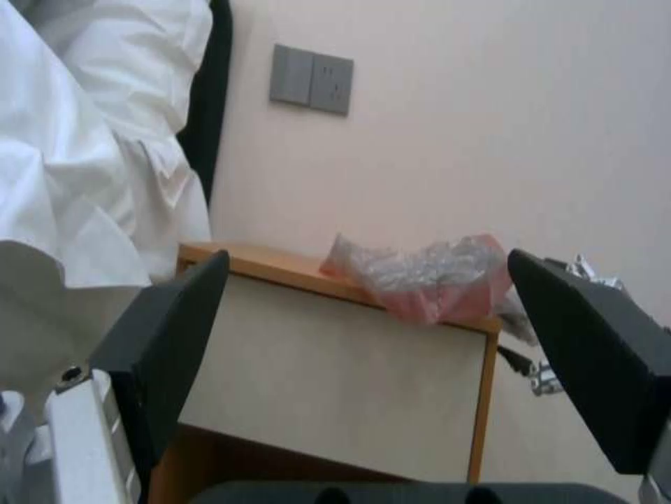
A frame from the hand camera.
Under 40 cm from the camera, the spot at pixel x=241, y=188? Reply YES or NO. NO
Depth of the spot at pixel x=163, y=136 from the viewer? about 55.7 cm
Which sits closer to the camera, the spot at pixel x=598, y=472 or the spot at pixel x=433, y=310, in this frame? the spot at pixel x=433, y=310
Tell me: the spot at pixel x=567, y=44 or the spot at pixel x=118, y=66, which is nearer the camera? the spot at pixel x=118, y=66
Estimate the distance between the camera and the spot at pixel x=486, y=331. about 39.8 cm
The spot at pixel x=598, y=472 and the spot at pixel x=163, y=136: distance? about 99.2 cm
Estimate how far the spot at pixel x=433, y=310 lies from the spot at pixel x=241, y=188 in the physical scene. about 55.3 cm
